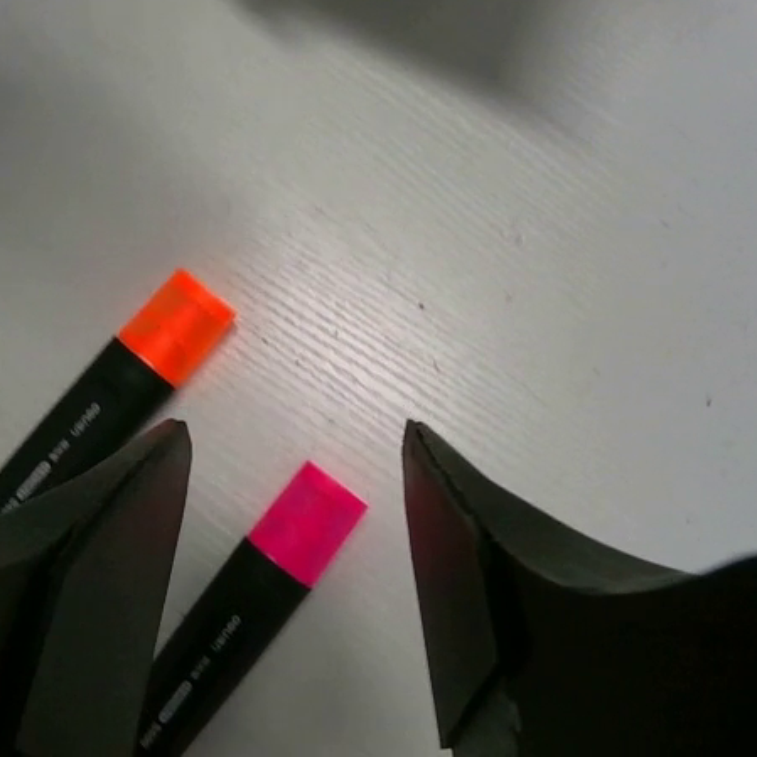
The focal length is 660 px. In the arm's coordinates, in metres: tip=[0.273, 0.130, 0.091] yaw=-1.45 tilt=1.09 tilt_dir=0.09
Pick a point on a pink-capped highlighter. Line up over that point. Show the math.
Pink-capped highlighter: at (290, 547)
Spot straight below the gripper: (291, 455)
Gap right in the picture ≈ 0.000 m
Gap up in the picture ≈ -0.029 m
Picture right, in the arm's axes = (cos(yaw), sin(yaw)) = (cos(-1.45), sin(-1.45)) = (0.121, -0.993)
Picture up, in the arm's axes = (-sin(yaw), cos(yaw)) = (0.993, 0.121)
Move = gap right × picture right + gap up × picture up = 0.000 × (0.121, -0.993) + (-0.029) × (0.993, 0.121) = (-0.029, -0.004) m
Target = tip + move = (0.273, 0.130) + (-0.029, -0.004) = (0.244, 0.126) m
Length of the move = √((-0.029)² + (-0.004)²) = 0.029 m
Lined up to begin with (within 0.02 m)? 0.029 ≥ 0.02, so no
